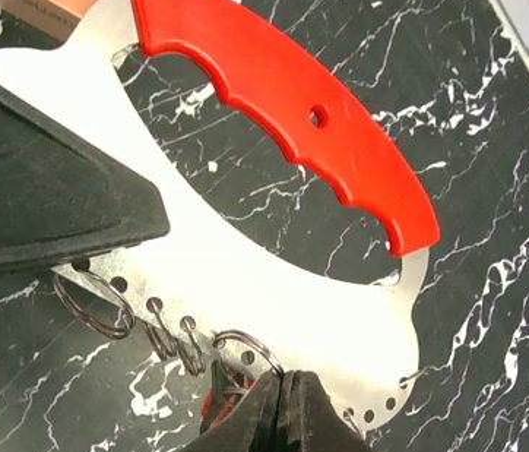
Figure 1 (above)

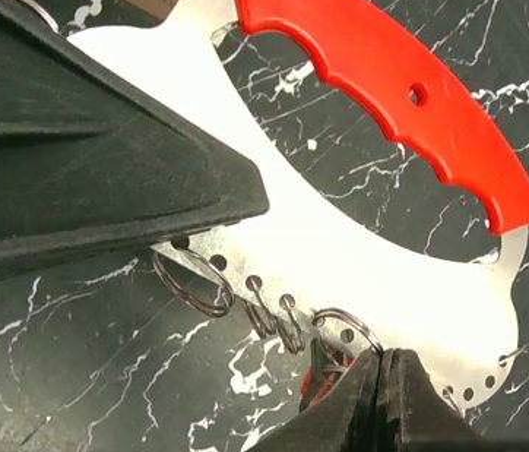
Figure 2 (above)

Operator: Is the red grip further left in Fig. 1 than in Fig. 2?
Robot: yes
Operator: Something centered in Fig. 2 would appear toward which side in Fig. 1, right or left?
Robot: left
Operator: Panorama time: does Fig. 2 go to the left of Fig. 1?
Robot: yes
